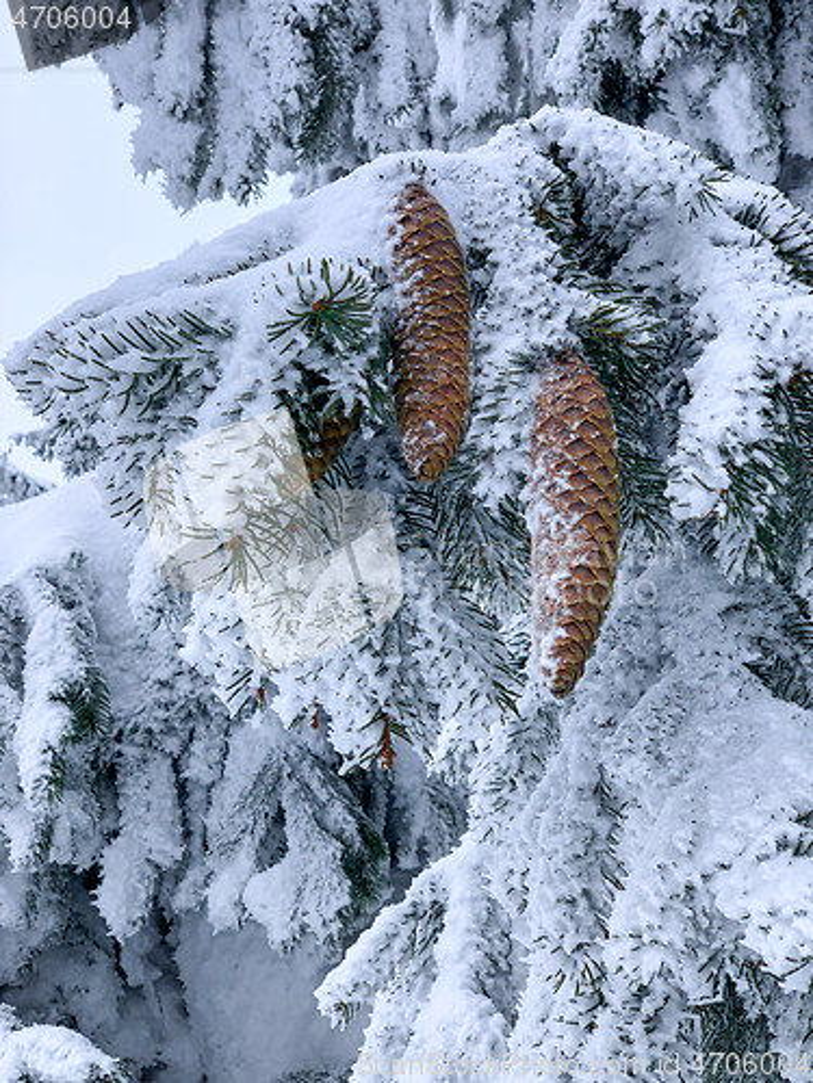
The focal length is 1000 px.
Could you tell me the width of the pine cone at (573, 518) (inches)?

1.3 inches.

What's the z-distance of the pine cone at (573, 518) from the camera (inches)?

15.0 inches.

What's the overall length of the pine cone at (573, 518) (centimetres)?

13.2 centimetres.

